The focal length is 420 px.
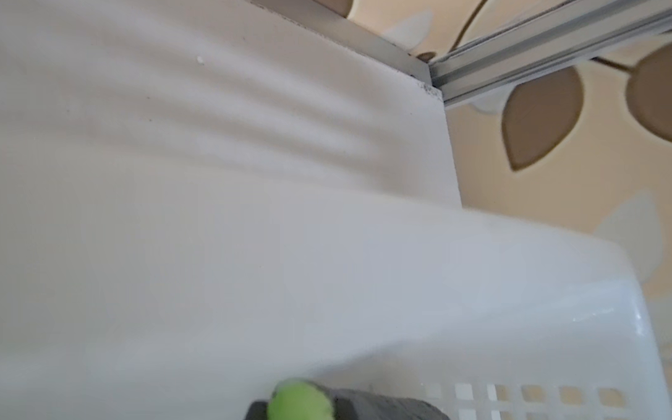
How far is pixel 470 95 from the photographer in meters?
0.387

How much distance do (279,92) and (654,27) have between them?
0.287 metres

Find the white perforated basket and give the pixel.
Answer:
(525, 317)

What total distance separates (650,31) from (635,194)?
110 millimetres

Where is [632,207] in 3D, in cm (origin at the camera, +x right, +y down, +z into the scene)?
(21.8, -0.3, 33.1)

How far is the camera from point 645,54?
32.4 centimetres

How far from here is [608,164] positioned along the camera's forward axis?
0.339 m

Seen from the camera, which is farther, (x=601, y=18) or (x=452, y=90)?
(x=452, y=90)

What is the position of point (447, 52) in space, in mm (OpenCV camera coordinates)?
(95, -128, 363)

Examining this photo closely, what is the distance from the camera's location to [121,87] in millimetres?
124

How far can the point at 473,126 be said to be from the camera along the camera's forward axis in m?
0.401

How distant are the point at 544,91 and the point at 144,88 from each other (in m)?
0.338

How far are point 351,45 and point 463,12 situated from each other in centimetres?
9.2

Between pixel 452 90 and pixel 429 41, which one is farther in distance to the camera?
pixel 452 90

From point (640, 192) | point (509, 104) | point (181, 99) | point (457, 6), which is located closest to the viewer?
point (181, 99)

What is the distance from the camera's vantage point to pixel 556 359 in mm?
184

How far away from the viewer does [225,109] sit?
16.1 cm

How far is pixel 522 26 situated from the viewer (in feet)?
1.095
